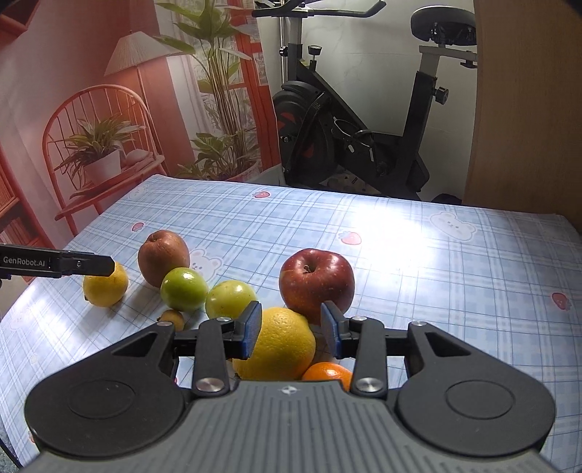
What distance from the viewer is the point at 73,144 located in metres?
0.67

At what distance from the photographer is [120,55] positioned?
0.63 metres

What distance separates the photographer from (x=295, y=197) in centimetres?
43.1

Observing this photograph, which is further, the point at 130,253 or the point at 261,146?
the point at 261,146

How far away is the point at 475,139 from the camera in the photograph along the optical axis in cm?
37.8

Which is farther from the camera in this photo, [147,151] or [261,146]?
[261,146]

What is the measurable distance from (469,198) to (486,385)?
51.7 cm

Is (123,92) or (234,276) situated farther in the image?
(123,92)

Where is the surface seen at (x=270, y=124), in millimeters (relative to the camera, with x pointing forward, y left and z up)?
(1143, 88, 524)

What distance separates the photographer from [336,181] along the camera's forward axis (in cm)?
126.7

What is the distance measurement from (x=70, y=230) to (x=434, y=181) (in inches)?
61.18

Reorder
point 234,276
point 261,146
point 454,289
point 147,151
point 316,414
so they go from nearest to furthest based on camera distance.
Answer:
1. point 316,414
2. point 454,289
3. point 234,276
4. point 147,151
5. point 261,146

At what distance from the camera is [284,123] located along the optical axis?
1222 millimetres

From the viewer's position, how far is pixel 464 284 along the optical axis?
244 mm

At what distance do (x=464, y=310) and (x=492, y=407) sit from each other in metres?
0.22

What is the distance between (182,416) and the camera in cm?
4.3

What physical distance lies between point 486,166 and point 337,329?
1.569ft

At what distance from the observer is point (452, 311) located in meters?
0.22

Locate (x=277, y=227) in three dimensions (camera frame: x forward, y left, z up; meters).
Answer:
(0.371, 0.017, 0.019)

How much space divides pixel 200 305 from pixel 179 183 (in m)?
0.40

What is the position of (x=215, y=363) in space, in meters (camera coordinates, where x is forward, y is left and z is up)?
(0.065, 0.020, -0.032)

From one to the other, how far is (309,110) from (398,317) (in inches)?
40.61

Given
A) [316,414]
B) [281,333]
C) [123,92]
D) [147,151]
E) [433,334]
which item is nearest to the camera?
[316,414]
